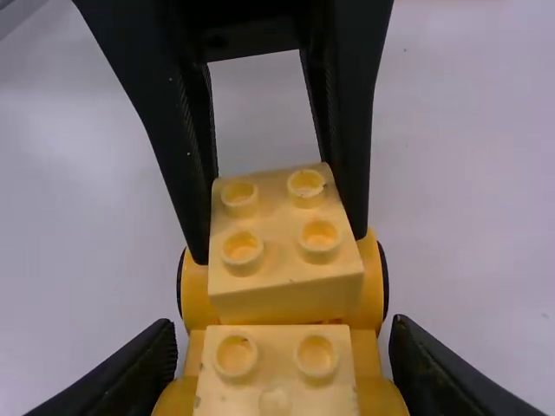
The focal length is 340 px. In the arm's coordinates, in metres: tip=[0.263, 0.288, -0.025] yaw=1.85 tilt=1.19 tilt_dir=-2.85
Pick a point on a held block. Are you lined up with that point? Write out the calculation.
Held block: pixel (281, 251)
Spot straight below the gripper: (281, 336)
Gap right in the image ≈ 0.001 m
Gap up in the image ≈ 0.005 m
Image right, in the arm's axes = (cos(yaw), sin(yaw)) = (cos(1.85), sin(1.85)) = (-0.276, 0.961)
Image up, in the arm's axes = (-sin(yaw), cos(yaw)) = (-0.961, -0.276)
Move = gap right × image right + gap up × image up = 0.001 × (-0.276, 0.961) + 0.005 × (-0.961, -0.276) = (-0.005, 0.000) m
Target = tip + move = (0.263, 0.288) + (-0.005, 0.000) = (0.258, 0.288) m
Distance to move = √((-0.005)² + 0.000²) = 0.005 m
Lined up (within 0.02 m)? 0.005 < 0.02, so yes
